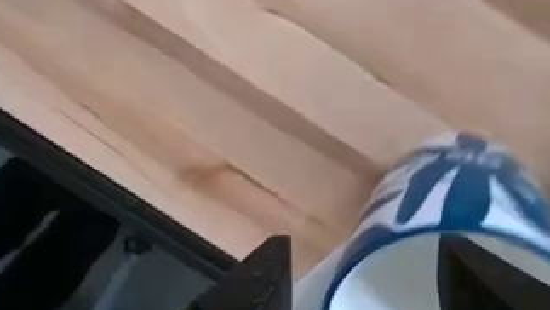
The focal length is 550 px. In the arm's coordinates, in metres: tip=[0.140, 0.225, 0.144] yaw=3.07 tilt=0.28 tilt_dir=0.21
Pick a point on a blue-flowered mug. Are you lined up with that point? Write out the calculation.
Blue-flowered mug: at (458, 189)
Going straight down, the gripper lands at: (431, 66)
Gap right in the picture ≈ 0.016 m
Gap up in the picture ≈ -0.017 m
Picture right, in the arm's axes = (cos(yaw), sin(yaw)) = (cos(3.07), sin(3.07)) = (-0.997, 0.072)
Picture up, in the arm's axes = (-sin(yaw), cos(yaw)) = (-0.072, -0.997)
Move = gap right × picture right + gap up × picture up = 0.016 × (-0.997, 0.072) + (-0.017) × (-0.072, -0.997) = (-0.015, 0.018) m
Target = tip + move = (0.140, 0.225) + (-0.015, 0.018) = (0.125, 0.243) m
Distance to move = √((-0.015)² + 0.018²) = 0.023 m
Lined up (within 0.02 m)? 0.023 ≥ 0.02, so no
